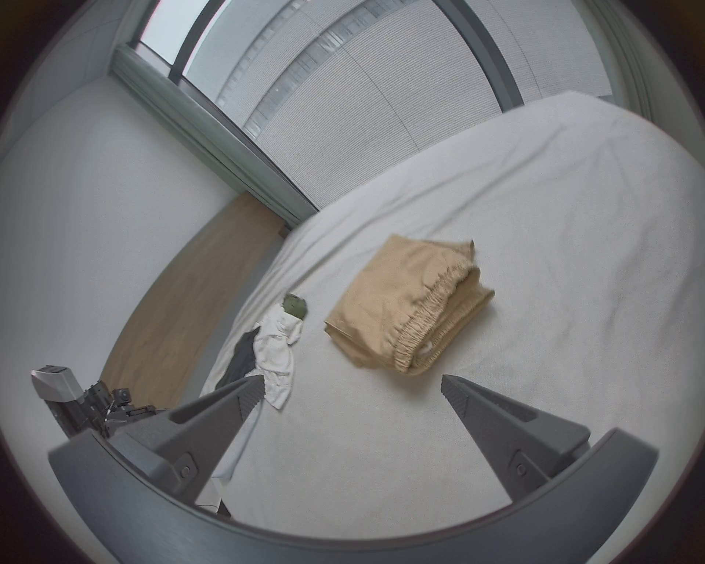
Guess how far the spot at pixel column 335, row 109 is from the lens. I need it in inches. 32.7 inches
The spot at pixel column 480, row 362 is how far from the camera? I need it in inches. 7.5 inches
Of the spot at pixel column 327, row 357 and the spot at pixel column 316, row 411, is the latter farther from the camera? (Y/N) N
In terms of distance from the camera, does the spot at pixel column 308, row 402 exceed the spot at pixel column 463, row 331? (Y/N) Y
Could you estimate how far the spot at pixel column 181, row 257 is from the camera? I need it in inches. 31.9 inches
